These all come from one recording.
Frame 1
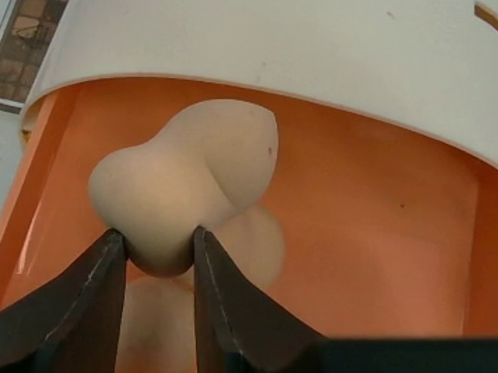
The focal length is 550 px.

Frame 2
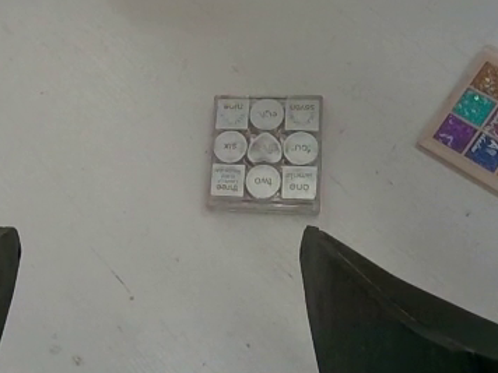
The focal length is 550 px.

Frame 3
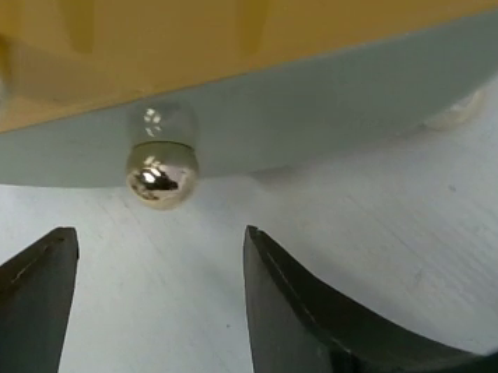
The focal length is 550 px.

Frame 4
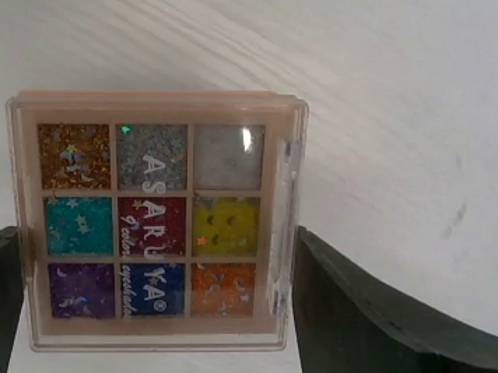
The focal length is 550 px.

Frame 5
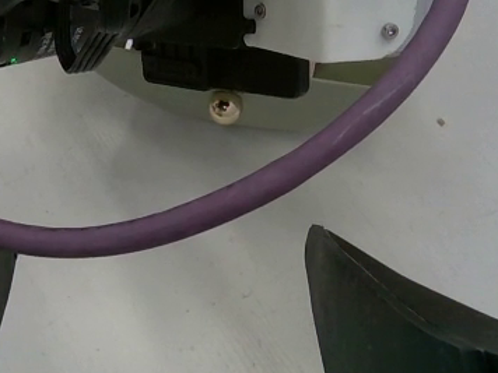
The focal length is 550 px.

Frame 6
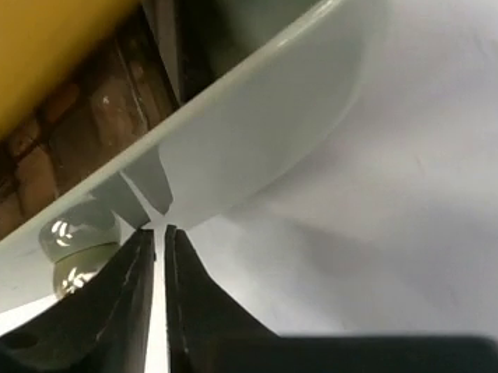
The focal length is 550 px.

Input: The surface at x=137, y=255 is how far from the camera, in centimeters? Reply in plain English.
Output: Its depth is about 12.0 cm.
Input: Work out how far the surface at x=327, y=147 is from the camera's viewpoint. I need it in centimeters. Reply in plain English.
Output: Close to 17.3 cm.
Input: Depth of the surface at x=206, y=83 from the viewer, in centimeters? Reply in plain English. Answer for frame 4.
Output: Depth: 22.1 cm.
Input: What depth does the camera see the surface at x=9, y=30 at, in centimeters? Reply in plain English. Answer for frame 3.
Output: Depth: 10.5 cm.
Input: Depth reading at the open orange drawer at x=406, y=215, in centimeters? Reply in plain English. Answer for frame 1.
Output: Depth: 23.9 cm.
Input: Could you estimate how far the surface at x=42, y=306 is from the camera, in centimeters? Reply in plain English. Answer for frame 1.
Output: 8.7 cm from the camera.
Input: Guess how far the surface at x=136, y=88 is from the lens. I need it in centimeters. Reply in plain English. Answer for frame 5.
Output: Depth: 37.8 cm.
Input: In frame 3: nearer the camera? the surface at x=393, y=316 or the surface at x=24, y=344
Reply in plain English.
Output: The surface at x=24, y=344 is closer to the camera.
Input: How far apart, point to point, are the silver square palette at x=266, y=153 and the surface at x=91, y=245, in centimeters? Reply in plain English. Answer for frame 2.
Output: approx 12.0 cm
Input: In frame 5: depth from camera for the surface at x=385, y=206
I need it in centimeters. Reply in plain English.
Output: Approximately 39.4 cm.
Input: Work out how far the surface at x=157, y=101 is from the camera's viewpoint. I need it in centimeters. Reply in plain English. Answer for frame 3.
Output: Roughly 13.1 cm.
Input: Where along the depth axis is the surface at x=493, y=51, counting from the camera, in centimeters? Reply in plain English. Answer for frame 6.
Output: The camera is 14.6 cm from the surface at x=493, y=51.
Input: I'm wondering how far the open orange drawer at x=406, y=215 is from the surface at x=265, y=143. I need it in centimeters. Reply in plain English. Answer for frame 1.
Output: 9.8 cm or so.
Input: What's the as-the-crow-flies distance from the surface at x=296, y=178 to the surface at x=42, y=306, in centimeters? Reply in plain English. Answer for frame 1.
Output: Straight line: 15.8 cm.
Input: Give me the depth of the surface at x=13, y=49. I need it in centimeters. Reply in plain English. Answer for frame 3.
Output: About 11.1 cm.
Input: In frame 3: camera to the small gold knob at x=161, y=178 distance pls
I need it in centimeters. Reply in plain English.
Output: 14.6 cm.
